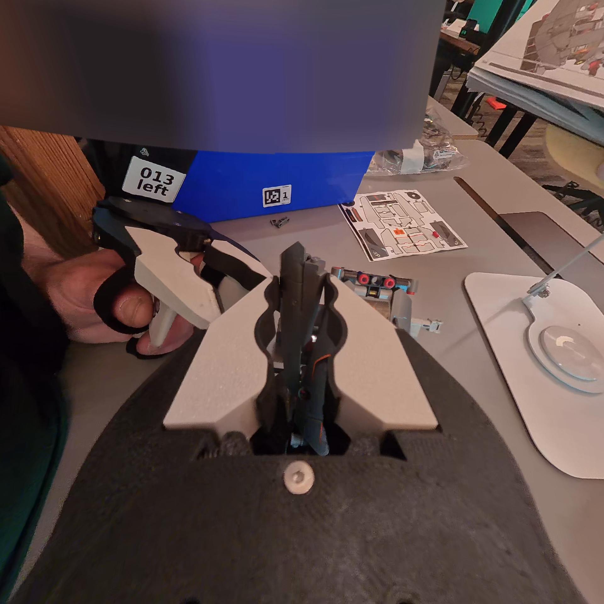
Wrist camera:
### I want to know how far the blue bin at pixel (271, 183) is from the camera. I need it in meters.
0.328

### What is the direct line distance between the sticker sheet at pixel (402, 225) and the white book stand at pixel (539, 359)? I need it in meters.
0.236

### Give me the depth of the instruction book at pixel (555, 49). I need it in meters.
0.194

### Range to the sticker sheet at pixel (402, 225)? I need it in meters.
0.389

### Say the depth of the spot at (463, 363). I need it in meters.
0.266

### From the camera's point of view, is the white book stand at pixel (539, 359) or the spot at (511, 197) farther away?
spot at (511, 197)

